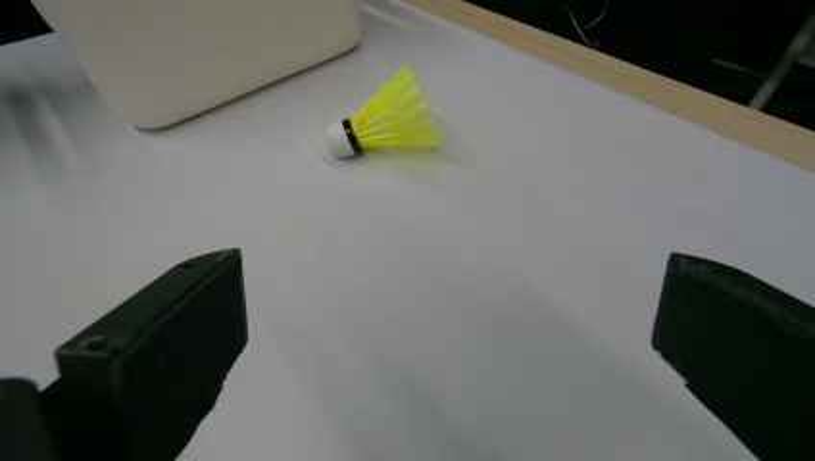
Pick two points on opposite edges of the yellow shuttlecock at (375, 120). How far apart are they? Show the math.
Real size ≈ 7.8 cm
Opposite edges: (327, 135), (428, 104)
Size in the image = sqrt((428 - 327)^2 + (135 - 104)^2) = 106 px
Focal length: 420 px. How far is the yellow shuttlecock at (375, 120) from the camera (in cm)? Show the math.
Depth = focal length * real size / size in the image = 420 * 7.8 / 106 = 30.9 cm
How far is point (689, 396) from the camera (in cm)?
19.5
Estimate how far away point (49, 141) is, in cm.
35.0
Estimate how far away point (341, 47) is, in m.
0.413
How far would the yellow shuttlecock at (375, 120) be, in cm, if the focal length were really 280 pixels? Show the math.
Depth = focal length * real size / size in the image = 280 * 7.8 / 106 = 20.6 cm
